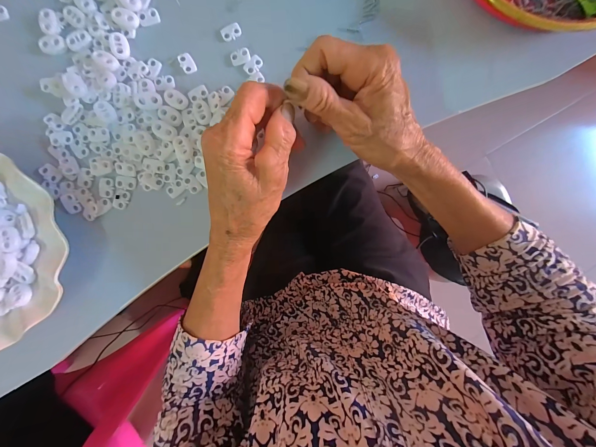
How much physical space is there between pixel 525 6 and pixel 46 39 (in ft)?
1.416

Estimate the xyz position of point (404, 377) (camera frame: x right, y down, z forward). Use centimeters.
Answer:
(9.5, 13.8, 22.5)

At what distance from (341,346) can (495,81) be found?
31.0cm

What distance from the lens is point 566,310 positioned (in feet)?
0.715

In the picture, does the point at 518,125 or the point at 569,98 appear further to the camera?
the point at 518,125

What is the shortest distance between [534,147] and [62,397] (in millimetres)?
2250

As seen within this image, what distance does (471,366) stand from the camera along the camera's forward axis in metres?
0.228

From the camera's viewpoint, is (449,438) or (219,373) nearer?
(449,438)

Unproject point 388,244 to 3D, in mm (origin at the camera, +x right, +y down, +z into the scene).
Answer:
(145, 34, 401)

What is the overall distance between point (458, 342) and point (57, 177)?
416 mm

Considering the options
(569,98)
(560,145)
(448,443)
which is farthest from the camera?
(560,145)

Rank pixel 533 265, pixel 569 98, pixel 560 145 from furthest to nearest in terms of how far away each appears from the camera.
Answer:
pixel 560 145 > pixel 569 98 > pixel 533 265

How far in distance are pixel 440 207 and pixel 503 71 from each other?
143mm

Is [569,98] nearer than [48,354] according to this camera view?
No

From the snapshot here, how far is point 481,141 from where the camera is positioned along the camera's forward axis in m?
1.568

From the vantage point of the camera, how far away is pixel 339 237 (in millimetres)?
407

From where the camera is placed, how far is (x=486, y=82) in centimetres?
24.1

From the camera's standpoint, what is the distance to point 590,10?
21.6cm

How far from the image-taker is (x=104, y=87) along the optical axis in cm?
22.5

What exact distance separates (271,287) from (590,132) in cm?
181.9

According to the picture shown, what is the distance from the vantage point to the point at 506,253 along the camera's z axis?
224mm

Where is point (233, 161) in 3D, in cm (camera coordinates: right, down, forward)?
(-4.3, -4.1, 16.8)

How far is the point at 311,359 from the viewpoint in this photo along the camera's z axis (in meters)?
0.252
